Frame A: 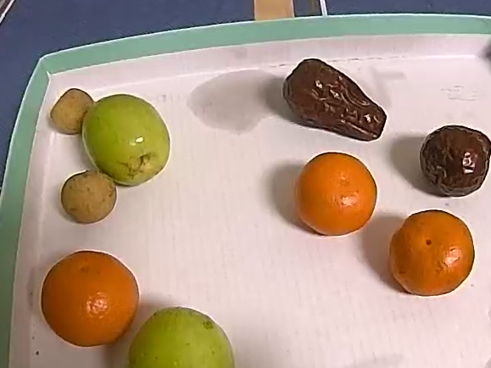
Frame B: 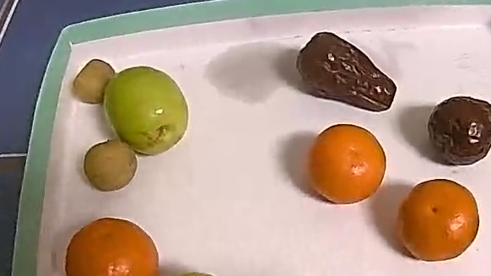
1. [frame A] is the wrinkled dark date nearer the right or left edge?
right
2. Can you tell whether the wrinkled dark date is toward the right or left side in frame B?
right
